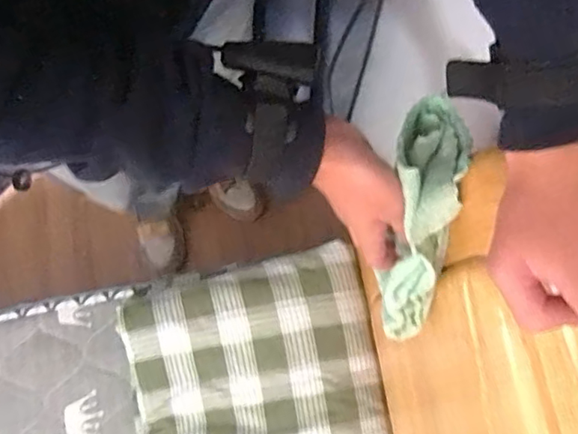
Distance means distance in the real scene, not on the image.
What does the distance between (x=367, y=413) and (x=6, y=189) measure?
105.9 centimetres

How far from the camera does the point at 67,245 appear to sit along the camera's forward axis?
4.633 ft

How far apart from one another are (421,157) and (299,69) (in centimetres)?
11.9

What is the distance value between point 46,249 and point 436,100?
1.205 m

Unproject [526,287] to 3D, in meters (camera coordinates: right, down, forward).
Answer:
(0.120, 0.036, 0.291)

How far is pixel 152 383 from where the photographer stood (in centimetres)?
73.0

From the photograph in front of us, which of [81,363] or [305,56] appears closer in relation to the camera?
[305,56]

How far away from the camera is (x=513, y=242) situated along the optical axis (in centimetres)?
29.3

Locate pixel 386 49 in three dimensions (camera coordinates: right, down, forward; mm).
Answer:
(152, -261, 882)

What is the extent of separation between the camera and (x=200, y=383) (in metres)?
0.734

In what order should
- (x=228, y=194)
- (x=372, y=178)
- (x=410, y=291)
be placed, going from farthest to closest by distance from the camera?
(x=228, y=194)
(x=410, y=291)
(x=372, y=178)

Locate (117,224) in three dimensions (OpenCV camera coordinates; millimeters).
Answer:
(-422, 18, 1385)

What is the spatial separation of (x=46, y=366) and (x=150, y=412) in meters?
0.216

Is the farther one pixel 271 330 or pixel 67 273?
pixel 67 273

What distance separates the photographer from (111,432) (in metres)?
0.820

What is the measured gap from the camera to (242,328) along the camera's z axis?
2.423 ft

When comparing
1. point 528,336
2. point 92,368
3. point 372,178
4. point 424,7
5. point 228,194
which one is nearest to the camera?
point 528,336

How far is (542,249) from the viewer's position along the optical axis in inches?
10.98

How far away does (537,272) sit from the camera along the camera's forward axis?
28.3 cm

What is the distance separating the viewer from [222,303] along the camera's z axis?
748 millimetres

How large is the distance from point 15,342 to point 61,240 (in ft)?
1.985

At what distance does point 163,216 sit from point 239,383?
55.3 cm

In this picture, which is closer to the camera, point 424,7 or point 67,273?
point 424,7
